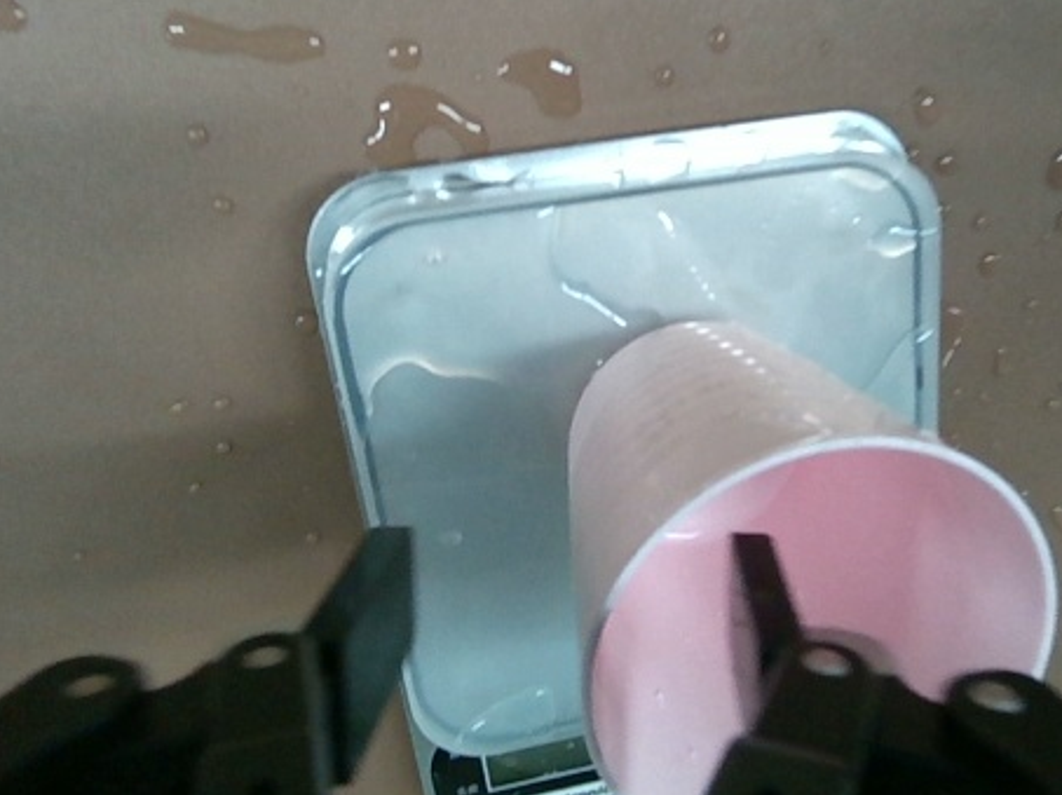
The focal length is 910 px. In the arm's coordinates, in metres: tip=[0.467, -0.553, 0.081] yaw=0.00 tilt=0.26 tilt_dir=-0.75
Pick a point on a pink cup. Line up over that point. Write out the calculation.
Pink cup: pixel (807, 538)
Spot straight below the gripper: (569, 609)
Error right in the picture ≈ 0.058 m
Error up in the picture ≈ -0.011 m (as if seen from straight overhead; perspective puts the point's pixel above the landing spot)
Picture right, in the arm's axes = (cos(yaw), sin(yaw)) = (cos(0.00), sin(0.00)) = (1.000, 0.000)
Picture up, in the arm's axes = (-sin(yaw), cos(yaw)) = (0.000, 1.000)
Move = error right * picture right + error up * picture up = 0.058 * (1.000, 0.000) + (-0.011) * (0.000, 1.000) = (0.058, -0.011) m
Goal = tip + move = (0.467, -0.553) + (0.058, -0.011) = (0.525, -0.564) m
Length of the move = sqrt(0.058^2 + (-0.011)^2) = 0.059 m
Lined up before the move (within 0.02 m)? 0.059 >= 0.02, so no
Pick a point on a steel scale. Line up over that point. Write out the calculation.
Steel scale: pixel (458, 397)
Spot straight below the gripper: (569, 609)
Error right in the picture ≈ -0.018 m
Error up in the picture ≈ 0.021 m
Picture right, in the arm's axes = (cos(yaw), sin(yaw)) = (cos(0.00), sin(0.00)) = (1.000, 0.000)
Picture up, in the arm's axes = (-sin(yaw), cos(yaw)) = (0.000, 1.000)
Move = error right * picture right + error up * picture up = -0.018 * (1.000, 0.000) + 0.021 * (0.000, 1.000) = (-0.018, 0.021) m
Goal = tip + move = (0.467, -0.553) + (-0.018, 0.021) = (0.449, -0.532) m
Length of the move = sqrt((-0.018)^2 + 0.021^2) = 0.028 m
Lined up before the move (within 0.02 m)? 0.028 >= 0.02, so no
